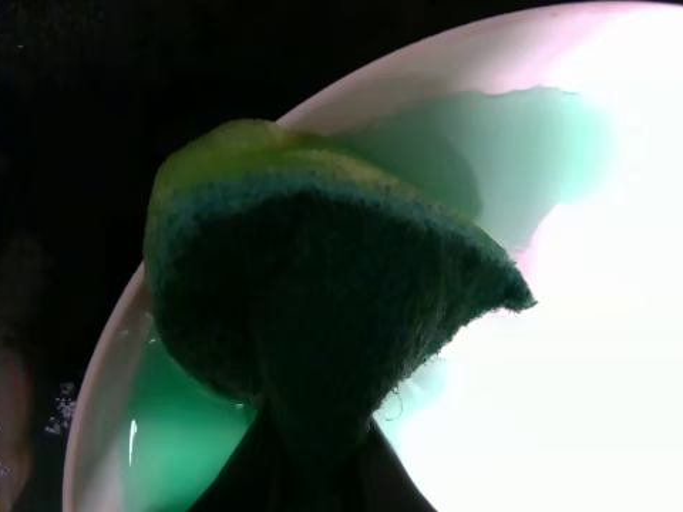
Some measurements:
Pixel (178,342) sits 7.9cm from the camera.
The segment joining pixel (608,467) and pixel (622,266) has a length of 5.7cm.
Pixel (326,380) lies at roughly 7.1cm from the camera.
